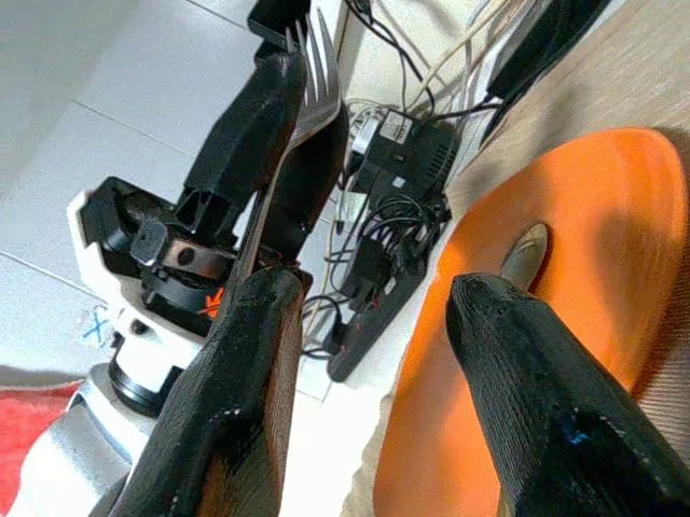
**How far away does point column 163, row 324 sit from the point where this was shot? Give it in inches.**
5.8 inches

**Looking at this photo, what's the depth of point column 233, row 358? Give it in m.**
0.065 metres

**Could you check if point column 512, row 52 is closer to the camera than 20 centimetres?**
No

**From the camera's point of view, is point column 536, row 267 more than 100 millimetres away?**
Yes

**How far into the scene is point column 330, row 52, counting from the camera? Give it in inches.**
7.1 inches

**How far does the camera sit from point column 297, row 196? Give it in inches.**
7.1 inches

